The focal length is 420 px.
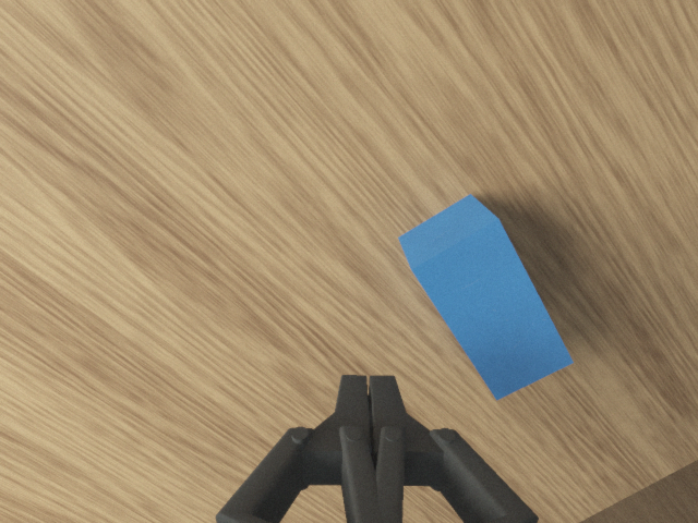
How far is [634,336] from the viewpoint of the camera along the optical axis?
0.665 feet

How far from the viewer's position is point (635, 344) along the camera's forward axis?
0.20m

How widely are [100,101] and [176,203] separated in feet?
0.14

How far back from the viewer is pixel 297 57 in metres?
0.15

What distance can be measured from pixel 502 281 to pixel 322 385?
4.04 inches

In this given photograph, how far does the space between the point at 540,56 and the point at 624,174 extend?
0.198 ft

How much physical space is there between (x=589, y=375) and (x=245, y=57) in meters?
0.21

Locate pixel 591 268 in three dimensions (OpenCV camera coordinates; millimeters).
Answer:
(107, 3, 186)

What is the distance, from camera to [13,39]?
141 mm

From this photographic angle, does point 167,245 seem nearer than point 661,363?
Yes

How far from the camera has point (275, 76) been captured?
149mm

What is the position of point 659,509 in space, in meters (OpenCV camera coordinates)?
(0.999, 0.799, 1.362)

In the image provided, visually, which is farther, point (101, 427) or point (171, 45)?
point (101, 427)

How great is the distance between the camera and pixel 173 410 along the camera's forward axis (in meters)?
0.21

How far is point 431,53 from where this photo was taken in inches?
5.83

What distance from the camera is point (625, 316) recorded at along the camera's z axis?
19.8cm

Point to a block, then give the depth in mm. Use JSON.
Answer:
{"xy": [485, 296], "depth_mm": 154}

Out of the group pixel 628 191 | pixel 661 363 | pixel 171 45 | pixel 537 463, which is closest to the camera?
pixel 171 45
